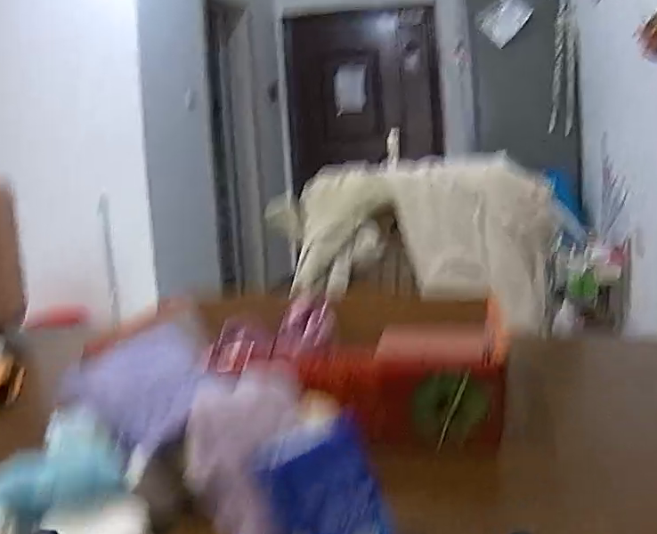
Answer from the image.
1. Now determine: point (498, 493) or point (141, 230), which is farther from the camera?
point (141, 230)
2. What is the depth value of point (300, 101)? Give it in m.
4.95 metres
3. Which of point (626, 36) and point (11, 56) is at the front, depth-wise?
point (626, 36)
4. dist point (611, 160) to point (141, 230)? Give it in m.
2.07 metres
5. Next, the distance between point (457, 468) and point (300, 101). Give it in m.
4.75 metres
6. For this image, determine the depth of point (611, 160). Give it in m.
2.27 metres
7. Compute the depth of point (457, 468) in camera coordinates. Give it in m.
0.43 metres
